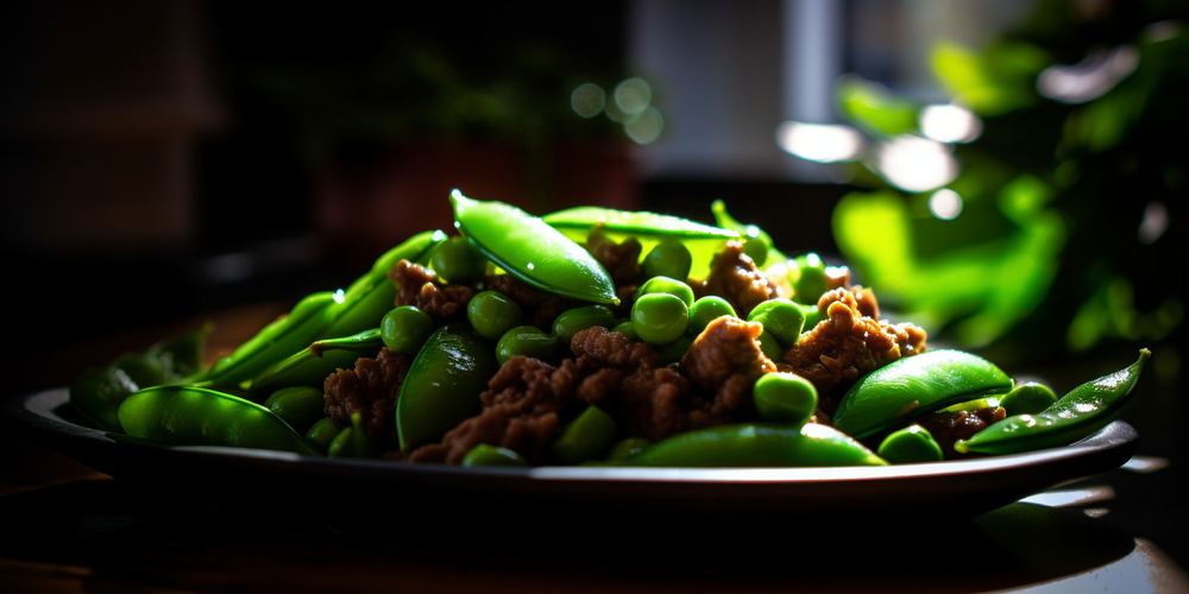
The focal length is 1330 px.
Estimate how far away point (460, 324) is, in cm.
30.3
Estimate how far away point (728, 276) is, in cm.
31.8
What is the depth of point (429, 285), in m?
0.304
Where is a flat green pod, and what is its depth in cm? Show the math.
Pixel: (916, 390)
Edge pixels: (835, 414), (999, 368)
Apparent size = √((999 − 835)² + (414 − 368)²) = 170 px
Physical size ≈ 3.7 cm
Depth = focal length × physical size ÷ apparent size = 1330 × 3.7 ÷ 170 = 28.9 cm
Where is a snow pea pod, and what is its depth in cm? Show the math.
Pixel: (757, 447)
Edge pixels: (615, 463), (881, 459)
Apparent size = √((881 − 615)² + (463 − 459)²) = 266 px
Physical size ≈ 5.2 cm
Depth = focal length × physical size ÷ apparent size = 1330 × 5.2 ÷ 266 = 26.0 cm
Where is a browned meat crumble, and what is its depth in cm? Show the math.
Pixel: (849, 343)
Edge pixels: (788, 370), (912, 324)
Apparent size = √((912 − 788)² + (370 − 324)²) = 132 px
Physical size ≈ 2.9 cm
Depth = focal length × physical size ÷ apparent size = 1330 × 2.9 ÷ 132 = 29.2 cm
